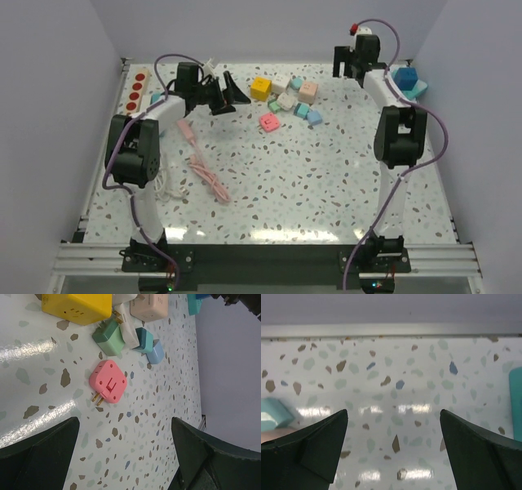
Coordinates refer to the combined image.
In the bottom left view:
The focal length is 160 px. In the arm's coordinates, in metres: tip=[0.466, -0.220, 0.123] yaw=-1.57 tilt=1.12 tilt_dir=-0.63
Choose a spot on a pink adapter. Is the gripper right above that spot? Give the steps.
Pink adapter: at (108, 381)
Where the gripper would land: (64, 409)
Offset right in the picture ~ 0.065 m
Offset up in the picture ~ 0.040 m
Picture right, in the arm's axes = (cos(yaw), sin(yaw)) = (cos(-1.57), sin(-1.57)) = (0.001, -1.000)
Picture up, in the arm's axes = (-sin(yaw), cos(yaw)) = (1.000, 0.001)
Move = offset right * picture right + offset up * picture up = 0.065 * (0.001, -1.000) + 0.040 * (1.000, 0.001) = (0.040, -0.065) m
Goal = tip + move = (0.466, -0.220) + (0.040, -0.065) = (0.506, -0.285) m
Length of the move = sqrt(0.040**2 + (-0.065)**2) = 0.076 m
Lined up (within 0.02 m)? 0.076 >= 0.02, so no
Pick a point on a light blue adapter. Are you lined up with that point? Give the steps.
Light blue adapter: at (155, 352)
Where the gripper would land: (64, 409)
Offset right in the picture ~ 0.197 m
Offset up in the picture ~ 0.110 m
Picture right, in the arm's axes = (cos(yaw), sin(yaw)) = (cos(-1.57), sin(-1.57)) = (0.001, -1.000)
Picture up, in the arm's axes = (-sin(yaw), cos(yaw)) = (1.000, 0.001)
Move = offset right * picture right + offset up * picture up = 0.197 * (0.001, -1.000) + 0.110 * (1.000, 0.001) = (0.110, -0.197) m
Goal = tip + move = (0.466, -0.220) + (0.110, -0.197) = (0.576, -0.417) m
Length of the move = sqrt(0.110**2 + (-0.197)**2) = 0.226 m
Lined up (within 0.02 m)? 0.226 >= 0.02, so no
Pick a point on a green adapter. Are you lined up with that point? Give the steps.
Green adapter: at (108, 339)
Where the gripper would land: (64, 409)
Offset right in the picture ~ 0.054 m
Offset up in the picture ~ 0.102 m
Picture right, in the arm's axes = (cos(yaw), sin(yaw)) = (cos(-1.57), sin(-1.57)) = (0.001, -1.000)
Picture up, in the arm's axes = (-sin(yaw), cos(yaw)) = (1.000, 0.001)
Move = offset right * picture right + offset up * picture up = 0.054 * (0.001, -1.000) + 0.102 * (1.000, 0.001) = (0.102, -0.054) m
Goal = tip + move = (0.466, -0.220) + (0.102, -0.054) = (0.568, -0.274) m
Length of the move = sqrt(0.102**2 + (-0.054)**2) = 0.115 m
Lined up (within 0.02 m)? 0.115 >= 0.02, so no
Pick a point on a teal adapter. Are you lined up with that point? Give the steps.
Teal adapter: at (143, 339)
Where the gripper would land: (64, 409)
Offset right in the picture ~ 0.148 m
Offset up in the picture ~ 0.125 m
Picture right, in the arm's axes = (cos(yaw), sin(yaw)) = (cos(-1.57), sin(-1.57)) = (0.001, -1.000)
Picture up, in the arm's axes = (-sin(yaw), cos(yaw)) = (1.000, 0.001)
Move = offset right * picture right + offset up * picture up = 0.148 * (0.001, -1.000) + 0.125 * (1.000, 0.001) = (0.125, -0.148) m
Goal = tip + move = (0.466, -0.220) + (0.125, -0.148) = (0.591, -0.368) m
Length of the move = sqrt(0.125**2 + (-0.148)**2) = 0.194 m
Lined up (within 0.02 m)? 0.194 >= 0.02, so no
